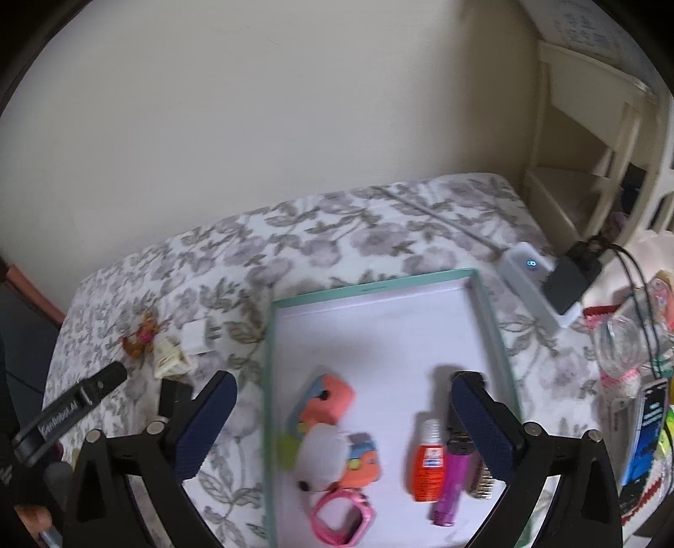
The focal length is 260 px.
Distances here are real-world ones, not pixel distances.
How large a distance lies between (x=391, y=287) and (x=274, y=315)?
0.429ft

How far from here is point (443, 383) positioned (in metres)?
0.22

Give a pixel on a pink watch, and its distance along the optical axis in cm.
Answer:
[343, 519], 17.1 cm

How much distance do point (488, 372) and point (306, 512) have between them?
221 mm

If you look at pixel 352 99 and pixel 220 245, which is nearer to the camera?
pixel 352 99

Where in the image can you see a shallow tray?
[380,287]

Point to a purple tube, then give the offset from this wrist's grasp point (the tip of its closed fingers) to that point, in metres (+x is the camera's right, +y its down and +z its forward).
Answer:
(450,484), offset (0.090, 0.121, 0.033)

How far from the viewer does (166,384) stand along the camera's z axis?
0.26 m

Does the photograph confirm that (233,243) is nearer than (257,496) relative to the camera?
No

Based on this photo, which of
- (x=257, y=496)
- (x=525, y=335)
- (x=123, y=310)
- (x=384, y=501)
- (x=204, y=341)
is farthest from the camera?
(x=123, y=310)

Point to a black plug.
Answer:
(566, 283)

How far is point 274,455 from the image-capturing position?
0.679 ft

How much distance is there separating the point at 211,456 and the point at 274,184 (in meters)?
0.43

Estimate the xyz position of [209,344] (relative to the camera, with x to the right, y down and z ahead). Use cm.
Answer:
(-17.5, 6.2, 30.7)

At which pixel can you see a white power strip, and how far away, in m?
(526, 274), 0.233 m

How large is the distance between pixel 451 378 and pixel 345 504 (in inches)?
6.13

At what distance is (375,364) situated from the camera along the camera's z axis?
24.9cm

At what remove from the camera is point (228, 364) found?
0.935 feet

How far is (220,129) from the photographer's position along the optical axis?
12.95 inches

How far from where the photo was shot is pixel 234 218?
444 millimetres

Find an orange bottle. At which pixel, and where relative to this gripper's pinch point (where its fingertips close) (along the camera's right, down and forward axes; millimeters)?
(426, 459), offset (68, 96, 44)

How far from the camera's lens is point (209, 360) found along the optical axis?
0.967 feet

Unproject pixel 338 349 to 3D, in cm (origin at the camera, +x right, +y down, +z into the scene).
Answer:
(-0.4, 5.4, 26.6)
